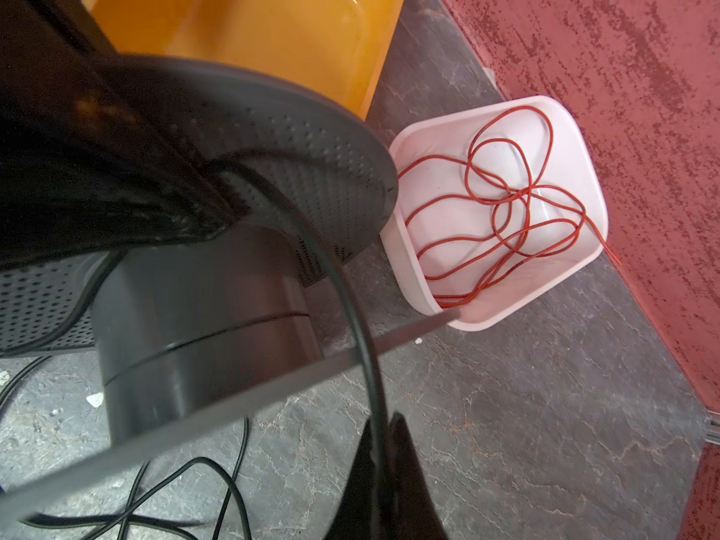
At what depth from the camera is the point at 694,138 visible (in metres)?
0.277

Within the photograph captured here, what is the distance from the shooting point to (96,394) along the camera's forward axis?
0.694 feet

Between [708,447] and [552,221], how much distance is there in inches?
19.78

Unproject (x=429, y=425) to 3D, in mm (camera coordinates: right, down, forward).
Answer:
(66, 136, 285)

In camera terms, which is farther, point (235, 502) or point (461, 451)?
point (461, 451)

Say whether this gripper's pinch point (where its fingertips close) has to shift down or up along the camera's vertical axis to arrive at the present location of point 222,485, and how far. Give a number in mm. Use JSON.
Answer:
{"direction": "down", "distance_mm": 96}

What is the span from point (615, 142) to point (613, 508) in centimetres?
40.7

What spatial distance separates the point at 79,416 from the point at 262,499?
0.131 metres

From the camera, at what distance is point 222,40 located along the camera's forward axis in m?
0.257

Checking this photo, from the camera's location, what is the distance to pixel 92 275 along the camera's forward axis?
0.098 metres

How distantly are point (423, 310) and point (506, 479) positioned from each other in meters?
0.197

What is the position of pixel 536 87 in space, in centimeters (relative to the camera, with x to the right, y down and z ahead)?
(21.8, -21.1, 35.4)

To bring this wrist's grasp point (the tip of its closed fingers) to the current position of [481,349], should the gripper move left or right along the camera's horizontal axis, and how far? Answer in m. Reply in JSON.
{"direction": "right", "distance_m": 0.124}

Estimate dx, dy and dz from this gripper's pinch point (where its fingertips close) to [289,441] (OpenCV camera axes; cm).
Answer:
(-5.9, 7.7, 15.0)

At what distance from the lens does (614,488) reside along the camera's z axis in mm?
356

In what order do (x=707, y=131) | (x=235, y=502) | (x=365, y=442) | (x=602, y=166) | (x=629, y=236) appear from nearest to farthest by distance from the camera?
(x=365, y=442), (x=235, y=502), (x=707, y=131), (x=602, y=166), (x=629, y=236)

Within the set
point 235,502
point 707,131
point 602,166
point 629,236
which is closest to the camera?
point 235,502

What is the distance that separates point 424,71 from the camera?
32.9 cm

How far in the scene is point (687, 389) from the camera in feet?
1.397

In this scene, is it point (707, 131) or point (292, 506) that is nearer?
point (292, 506)

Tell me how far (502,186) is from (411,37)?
0.185 m

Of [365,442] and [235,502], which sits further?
[235,502]

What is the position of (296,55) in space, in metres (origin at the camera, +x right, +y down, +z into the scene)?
(-0.057, -0.184, 0.278)

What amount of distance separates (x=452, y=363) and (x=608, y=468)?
25.9cm

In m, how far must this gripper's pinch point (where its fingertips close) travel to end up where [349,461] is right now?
0.192

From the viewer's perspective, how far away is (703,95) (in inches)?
10.03

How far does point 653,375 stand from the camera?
0.404m
